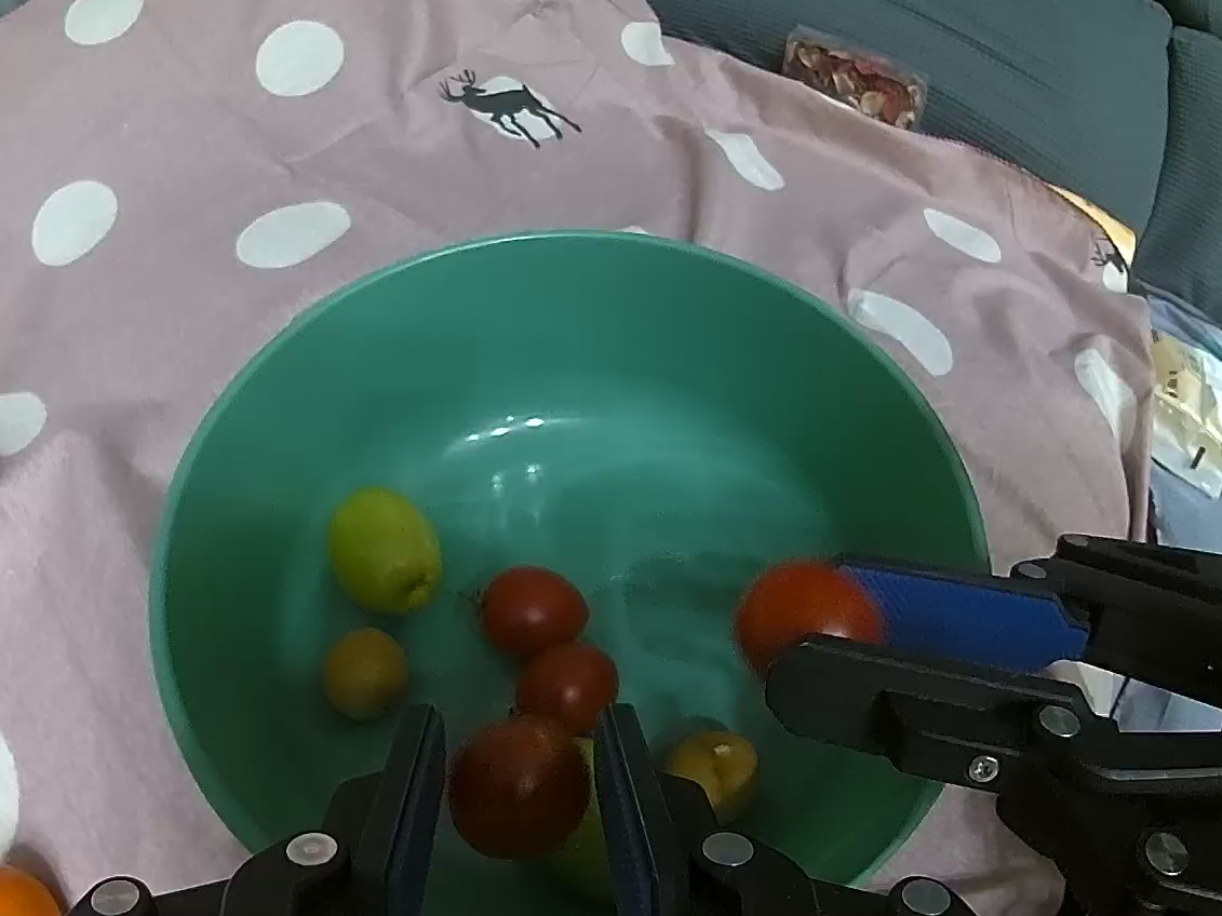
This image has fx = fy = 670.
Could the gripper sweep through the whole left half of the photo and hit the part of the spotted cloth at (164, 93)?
yes

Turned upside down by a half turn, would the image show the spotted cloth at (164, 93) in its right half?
yes

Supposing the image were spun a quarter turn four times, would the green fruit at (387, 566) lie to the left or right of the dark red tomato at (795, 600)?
left

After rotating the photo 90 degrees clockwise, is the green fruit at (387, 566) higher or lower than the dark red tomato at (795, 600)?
higher

